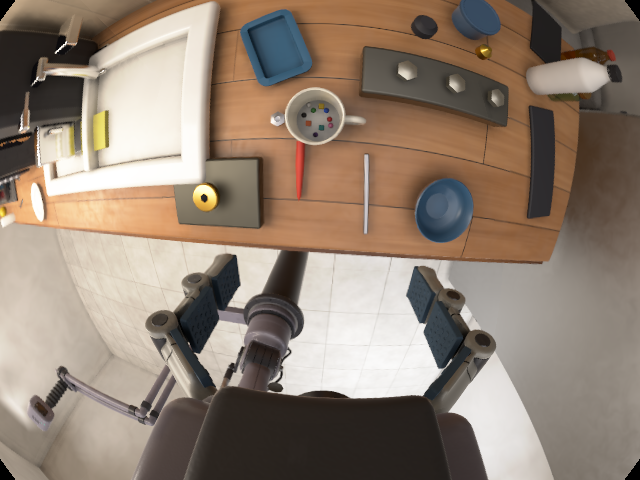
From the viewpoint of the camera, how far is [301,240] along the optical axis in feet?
1.590

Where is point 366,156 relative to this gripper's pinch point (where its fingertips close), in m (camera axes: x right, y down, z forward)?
(0.082, -0.174, 0.263)

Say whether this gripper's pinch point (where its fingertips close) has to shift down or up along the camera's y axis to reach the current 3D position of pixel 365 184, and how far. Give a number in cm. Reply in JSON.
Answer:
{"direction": "up", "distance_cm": 12.5}

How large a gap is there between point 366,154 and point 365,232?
0.503 feet

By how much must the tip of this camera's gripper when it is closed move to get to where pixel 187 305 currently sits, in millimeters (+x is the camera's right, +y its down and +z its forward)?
(-62, 7, -49)

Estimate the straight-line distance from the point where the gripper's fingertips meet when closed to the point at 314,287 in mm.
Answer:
1521

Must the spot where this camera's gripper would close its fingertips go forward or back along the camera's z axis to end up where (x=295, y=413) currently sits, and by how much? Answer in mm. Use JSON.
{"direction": "back", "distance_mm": 115}

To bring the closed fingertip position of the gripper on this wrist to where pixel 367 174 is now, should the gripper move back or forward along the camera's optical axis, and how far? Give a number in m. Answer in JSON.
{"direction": "forward", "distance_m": 0.276}

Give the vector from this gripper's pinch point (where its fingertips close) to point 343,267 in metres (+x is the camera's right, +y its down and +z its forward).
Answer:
(0.154, 0.162, 1.410)

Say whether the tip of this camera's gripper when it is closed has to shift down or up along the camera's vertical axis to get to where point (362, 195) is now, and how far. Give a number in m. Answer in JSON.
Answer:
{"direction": "up", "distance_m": 0.107}

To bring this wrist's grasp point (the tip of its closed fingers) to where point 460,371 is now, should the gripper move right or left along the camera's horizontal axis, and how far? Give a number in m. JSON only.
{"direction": "right", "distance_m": 0.047}

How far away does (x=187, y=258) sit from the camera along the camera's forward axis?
159.9 cm

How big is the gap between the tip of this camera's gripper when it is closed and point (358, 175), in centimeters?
32.7

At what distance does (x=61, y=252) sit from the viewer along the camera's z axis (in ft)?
5.695

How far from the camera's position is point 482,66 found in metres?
0.305

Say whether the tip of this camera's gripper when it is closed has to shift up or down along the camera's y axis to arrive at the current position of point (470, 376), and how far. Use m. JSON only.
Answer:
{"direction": "down", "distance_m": 0.031}

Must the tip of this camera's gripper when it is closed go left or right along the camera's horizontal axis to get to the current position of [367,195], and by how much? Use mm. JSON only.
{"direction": "right", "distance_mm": 87}

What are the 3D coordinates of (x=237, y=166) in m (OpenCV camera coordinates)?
(-0.151, -0.135, 0.397)
